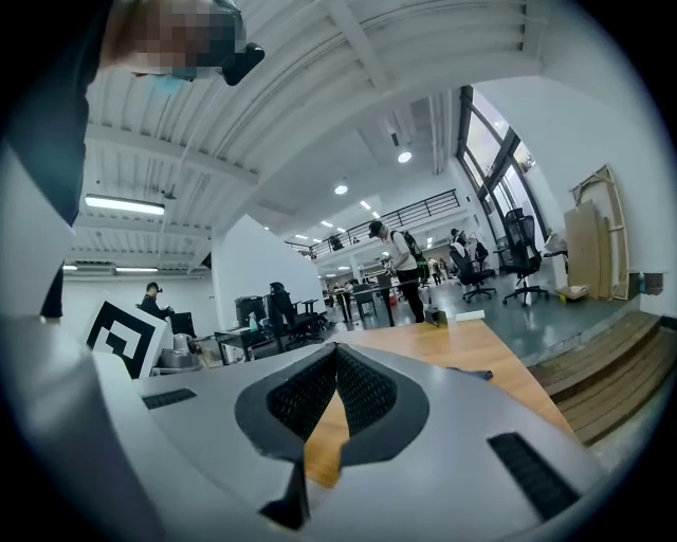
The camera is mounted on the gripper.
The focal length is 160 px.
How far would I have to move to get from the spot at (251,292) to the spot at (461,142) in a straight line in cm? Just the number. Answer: 741
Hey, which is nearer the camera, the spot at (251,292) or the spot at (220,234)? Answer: spot at (220,234)
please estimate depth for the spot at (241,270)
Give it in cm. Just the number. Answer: 322
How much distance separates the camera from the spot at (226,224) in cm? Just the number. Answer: 251
